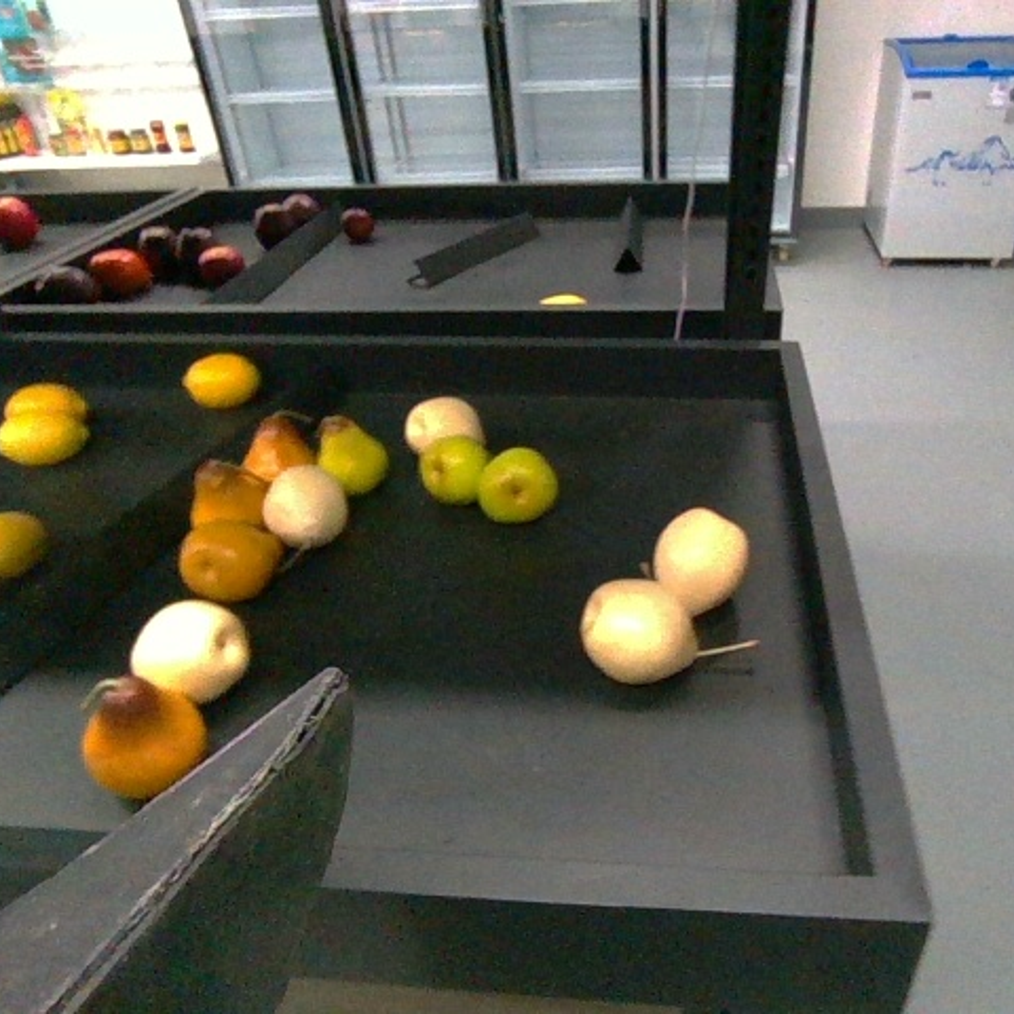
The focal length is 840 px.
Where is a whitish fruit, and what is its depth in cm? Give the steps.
Position in the image: (193, 649)
Opposite edges: (144, 625), (246, 671)
Apparent size = sqrt((246 - 144)^2 + (671 - 625)^2) = 112 px
Actual size: about 8.7 cm
Distance = focal length * actual size / apparent size = 840 * 8.7 / 112 = 65.2 cm
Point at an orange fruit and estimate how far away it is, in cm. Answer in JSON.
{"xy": [144, 736], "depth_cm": 54.4}
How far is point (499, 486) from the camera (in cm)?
82.8
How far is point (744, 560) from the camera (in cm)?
72.1
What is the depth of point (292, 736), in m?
0.084
